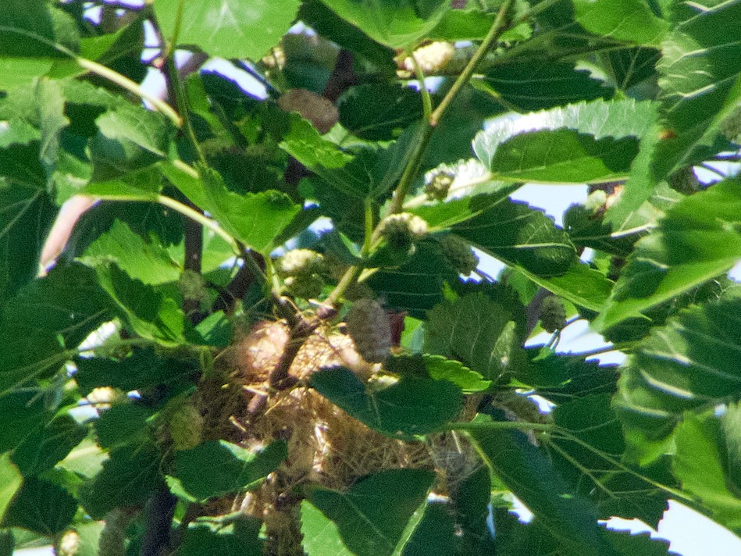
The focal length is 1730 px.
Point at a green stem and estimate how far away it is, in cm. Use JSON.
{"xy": [496, 425], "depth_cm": 61.4}
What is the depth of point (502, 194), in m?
0.587
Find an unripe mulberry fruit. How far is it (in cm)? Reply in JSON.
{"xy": [112, 543], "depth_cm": 66.5}
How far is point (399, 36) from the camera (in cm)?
54.2
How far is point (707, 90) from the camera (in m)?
0.515
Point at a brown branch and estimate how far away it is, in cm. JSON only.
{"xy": [290, 355], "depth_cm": 63.8}
